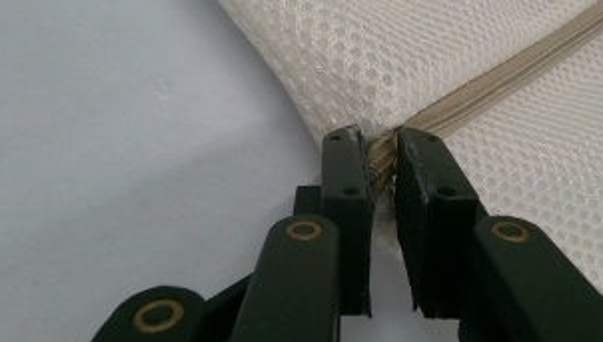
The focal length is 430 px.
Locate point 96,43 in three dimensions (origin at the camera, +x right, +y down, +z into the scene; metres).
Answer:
(-0.052, -0.032, 0.113)

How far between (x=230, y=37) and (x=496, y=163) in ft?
0.28

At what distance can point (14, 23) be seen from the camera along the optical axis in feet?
0.36

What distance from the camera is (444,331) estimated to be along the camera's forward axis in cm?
12.1

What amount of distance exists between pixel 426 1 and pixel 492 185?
0.06 m

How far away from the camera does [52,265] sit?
0.322 ft

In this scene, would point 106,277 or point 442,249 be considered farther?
point 106,277

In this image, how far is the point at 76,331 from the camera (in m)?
0.10

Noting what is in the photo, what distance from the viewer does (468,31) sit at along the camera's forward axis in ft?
0.45

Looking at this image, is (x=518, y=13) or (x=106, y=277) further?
(x=518, y=13)

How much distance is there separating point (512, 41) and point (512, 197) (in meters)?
0.06

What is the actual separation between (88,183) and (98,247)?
0.01 metres

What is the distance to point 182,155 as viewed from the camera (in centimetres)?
11.2

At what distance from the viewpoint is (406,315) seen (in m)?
0.12

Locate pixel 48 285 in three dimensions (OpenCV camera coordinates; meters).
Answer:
(-0.053, 0.024, 0.097)

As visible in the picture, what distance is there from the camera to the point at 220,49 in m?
0.12

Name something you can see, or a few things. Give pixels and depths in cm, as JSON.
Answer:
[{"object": "zipper tape", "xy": [560, 39], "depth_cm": 16.3}]
